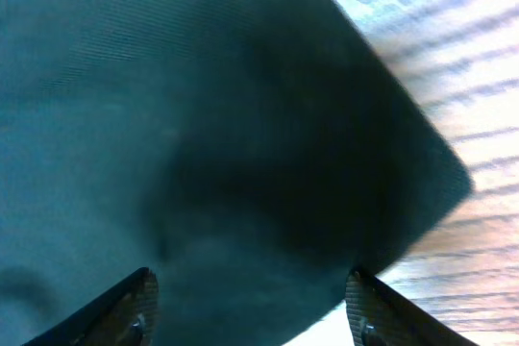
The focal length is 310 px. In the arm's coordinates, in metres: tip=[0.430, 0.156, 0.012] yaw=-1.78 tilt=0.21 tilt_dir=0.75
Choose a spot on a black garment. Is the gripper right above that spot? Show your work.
Black garment: at (192, 139)
Where the gripper would land: (260, 251)
Offset right in the picture ~ -0.024 m
Offset up in the picture ~ 0.041 m
Picture right, in the arm's axes = (cos(yaw), sin(yaw)) = (cos(-1.78), sin(-1.78)) = (-0.208, -0.978)
Picture up, in the arm's axes = (-sin(yaw), cos(yaw)) = (0.978, -0.208)
Move = offset right * picture right + offset up * picture up = -0.024 * (-0.208, -0.978) + 0.041 * (0.978, -0.208) = (0.045, 0.015) m
Goal = tip + move = (0.430, 0.156) + (0.045, 0.015) = (0.475, 0.171) m
Distance to move = sqrt(0.045**2 + 0.015**2) = 0.047 m
Lined up (within 0.02 m)? 0.047 >= 0.02, so no
